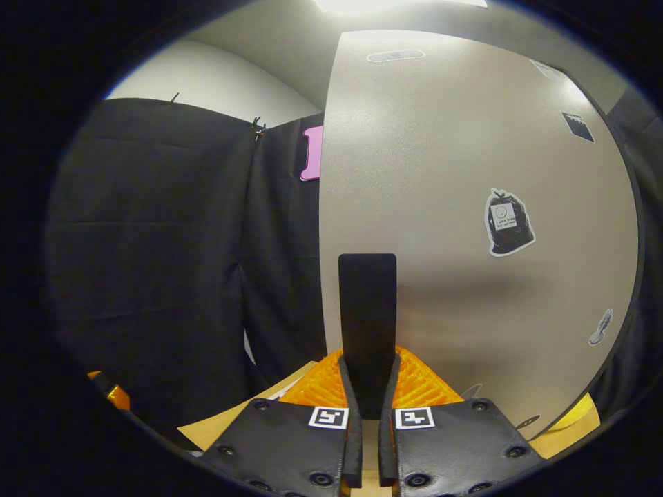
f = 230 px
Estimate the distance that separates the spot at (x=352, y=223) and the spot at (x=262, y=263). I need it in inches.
26.0
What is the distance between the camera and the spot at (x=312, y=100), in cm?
242.1
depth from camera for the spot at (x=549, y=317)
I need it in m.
0.117
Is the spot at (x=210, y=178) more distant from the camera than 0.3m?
yes
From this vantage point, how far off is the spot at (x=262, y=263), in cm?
80.2
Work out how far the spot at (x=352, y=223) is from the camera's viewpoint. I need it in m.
0.212
